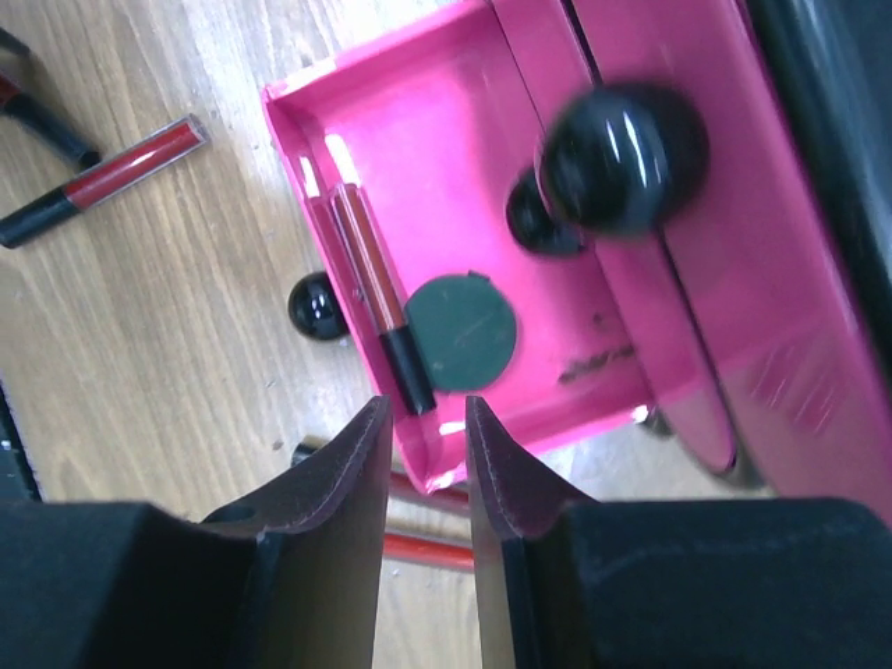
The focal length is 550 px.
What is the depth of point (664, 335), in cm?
15.6
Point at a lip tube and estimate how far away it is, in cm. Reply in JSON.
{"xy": [184, 135], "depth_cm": 23.9}
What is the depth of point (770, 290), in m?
0.094
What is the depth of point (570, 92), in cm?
14.4
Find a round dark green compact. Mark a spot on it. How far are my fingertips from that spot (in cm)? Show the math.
Where the fingertips would meet: at (427, 410), depth ≈ 14.9 cm
Round dark green compact: at (463, 321), depth ≈ 23.6 cm
Ahead = object depth - fingertip depth = 23.6 - 14.9 = 8.7 cm
Right of the fingertips ≈ 1.2 cm
Down from the fingertips ≈ -2.7 cm
Distance = √(ahead² + right² + down²) = √(8.7² + 1.2² + (-2.7)²) = 9.2 cm
